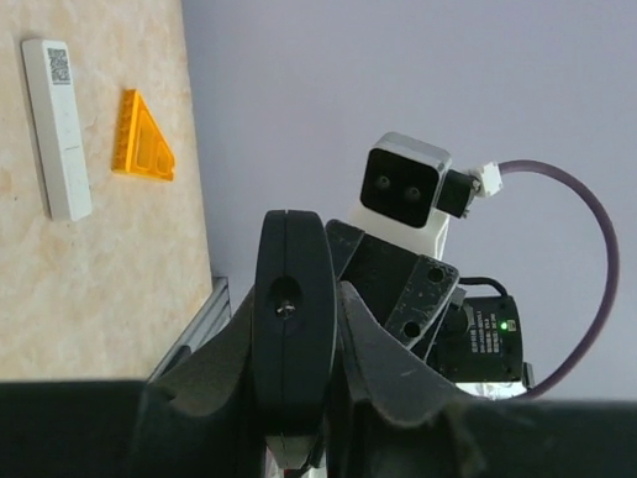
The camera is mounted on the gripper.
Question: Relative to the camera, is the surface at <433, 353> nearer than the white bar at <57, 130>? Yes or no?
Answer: Yes.

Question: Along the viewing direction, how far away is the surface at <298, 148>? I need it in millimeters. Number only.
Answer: 848

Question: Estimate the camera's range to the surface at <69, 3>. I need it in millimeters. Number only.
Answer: 477

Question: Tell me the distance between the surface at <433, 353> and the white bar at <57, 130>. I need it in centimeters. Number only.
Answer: 34.0

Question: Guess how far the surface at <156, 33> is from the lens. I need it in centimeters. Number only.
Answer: 66.7

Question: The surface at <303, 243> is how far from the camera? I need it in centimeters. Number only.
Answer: 9.9

